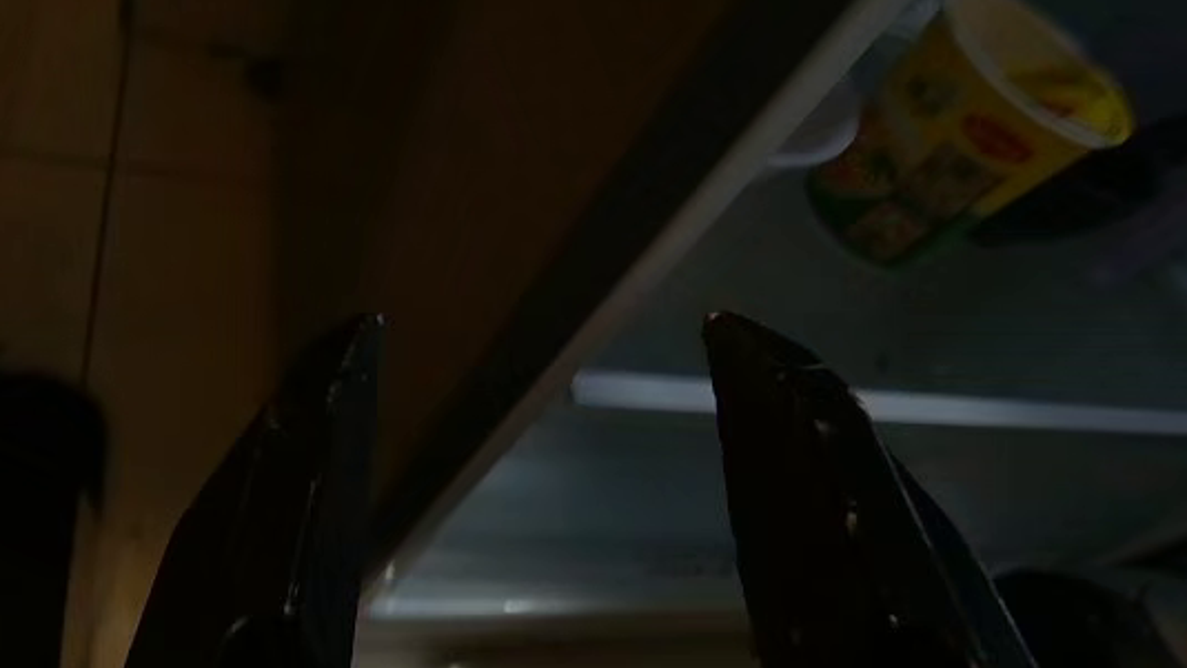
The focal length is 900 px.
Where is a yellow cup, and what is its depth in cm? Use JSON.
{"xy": [950, 127], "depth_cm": 36.2}
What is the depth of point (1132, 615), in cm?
29.3
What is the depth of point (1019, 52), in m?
0.396
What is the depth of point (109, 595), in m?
0.558
